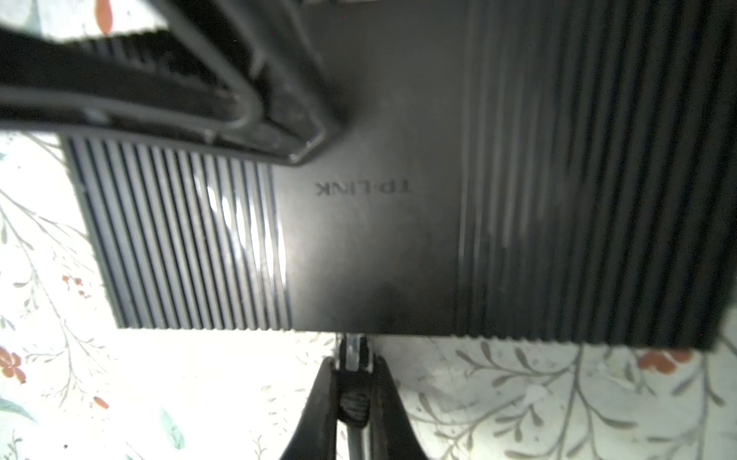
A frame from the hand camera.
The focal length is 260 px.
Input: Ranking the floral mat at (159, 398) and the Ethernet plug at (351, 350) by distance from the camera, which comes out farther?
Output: floral mat
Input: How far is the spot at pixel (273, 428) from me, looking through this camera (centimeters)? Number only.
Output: 11.0
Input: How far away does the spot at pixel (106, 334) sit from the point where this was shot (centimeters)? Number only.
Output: 11.0
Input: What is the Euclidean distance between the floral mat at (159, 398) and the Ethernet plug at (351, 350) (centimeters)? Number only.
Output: 9.9
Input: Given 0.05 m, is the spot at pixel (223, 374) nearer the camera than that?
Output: no
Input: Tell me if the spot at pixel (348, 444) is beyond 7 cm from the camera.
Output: yes
